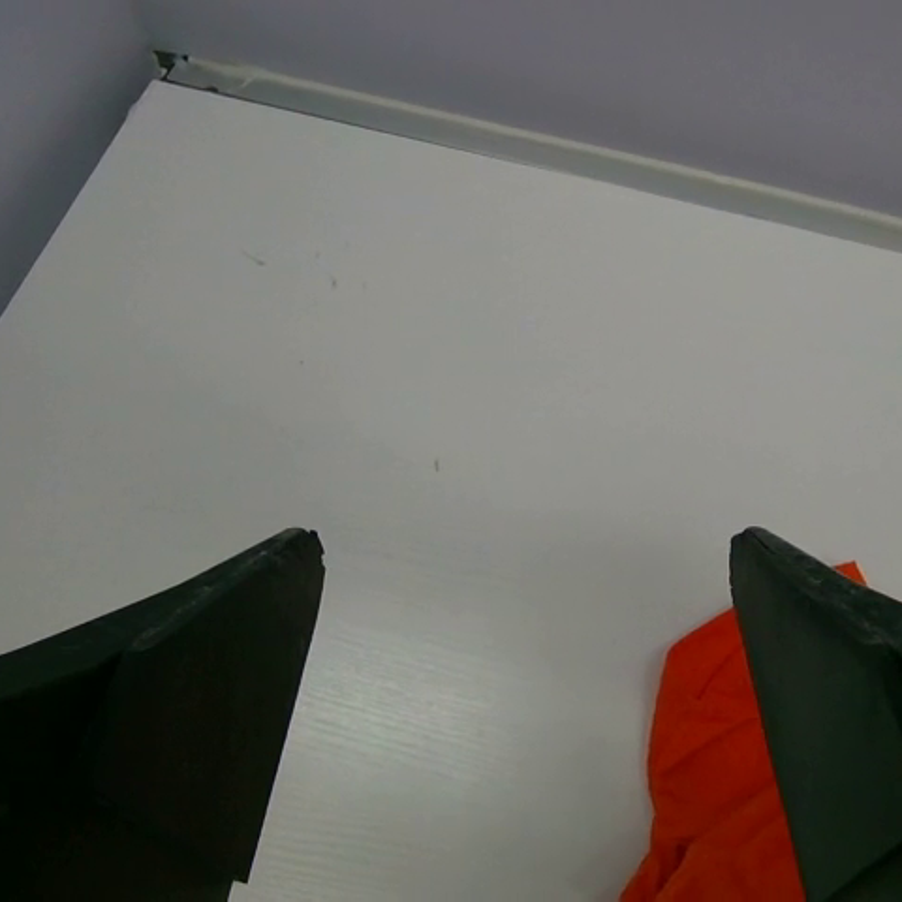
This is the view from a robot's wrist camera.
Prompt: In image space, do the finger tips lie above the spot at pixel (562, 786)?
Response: yes

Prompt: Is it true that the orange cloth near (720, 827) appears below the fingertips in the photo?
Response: yes

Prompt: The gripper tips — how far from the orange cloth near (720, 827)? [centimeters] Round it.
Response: ~27 cm

